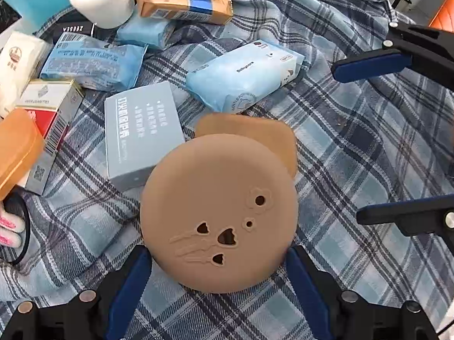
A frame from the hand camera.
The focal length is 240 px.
Q1. Which direction must the grey box @ [141, 133] be moved, horizontally, to be centred in the photograph?
[A] right
[B] left
A1. A

Q2. Regarding the picture, is the round tan disc down or up from the grey box @ [141, 133]?
[A] up
[B] down
A2. B

Q3. Is the round tan disc too wide for gripper fingers that max out at 7 in?
[A] Yes
[B] No
A3. B

Q4. The round tan disc stays put; if you carried the grey box @ [141, 133] there, would you move it right or left across the image?
[A] right
[B] left
A4. A

